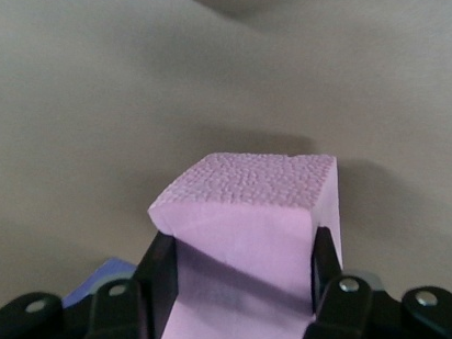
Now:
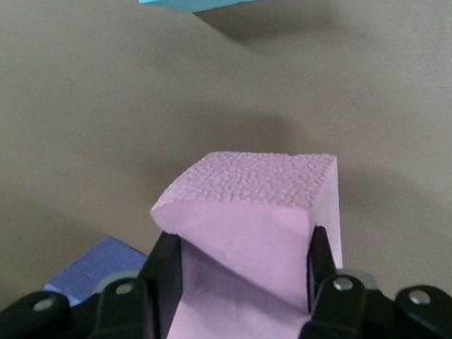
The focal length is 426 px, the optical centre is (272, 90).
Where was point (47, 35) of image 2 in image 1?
[21, 38]
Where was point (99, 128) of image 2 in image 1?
[88, 137]
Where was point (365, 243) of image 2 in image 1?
[408, 239]
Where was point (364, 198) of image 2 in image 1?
[401, 186]
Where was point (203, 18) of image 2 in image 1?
out of view
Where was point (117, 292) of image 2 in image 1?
on the gripper
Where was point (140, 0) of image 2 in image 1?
out of view
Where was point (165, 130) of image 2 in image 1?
[162, 131]
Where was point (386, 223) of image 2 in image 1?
[430, 214]
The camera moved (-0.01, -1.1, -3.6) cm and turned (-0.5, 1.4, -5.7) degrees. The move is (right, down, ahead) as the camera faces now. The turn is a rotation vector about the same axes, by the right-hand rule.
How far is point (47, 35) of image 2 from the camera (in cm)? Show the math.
Match in image 1: (21, 38)
Lens distortion: small
Corrected for the turn = (21, 38) rotated by (0.5, -1.4, 5.7) degrees = (13, 8)
Parallax in x = 13 - 47 = -34 px
Pixels from centre = 13 - 272 = -259 px
Depth = (focal length * move right - pixels from centre * move ahead) / parallax = (426 * (-0.01) - (-259) * (-3.6)) / (-34) = (-4.26 - 932.4) / (-34) = -936.66 / (-34) = 27.5 cm
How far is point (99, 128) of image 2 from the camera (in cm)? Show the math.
Match in image 1: (88, 137)
Lens distortion: small
Corrected for the turn = (88, 137) rotated by (0.5, -1.4, 5.7) degrees = (72, 115)
Parallax in x = 72 - 99 = -27 px
Pixels from centre = 72 - 272 = -200 px
Depth = (focal length * move right - pixels from centre * move ahead) / parallax = (426 * (-0.01) - (-200) * (-3.6)) / (-27) = (-4.26 - 720) / (-27) = -724.26 / (-27) = 26.8 cm
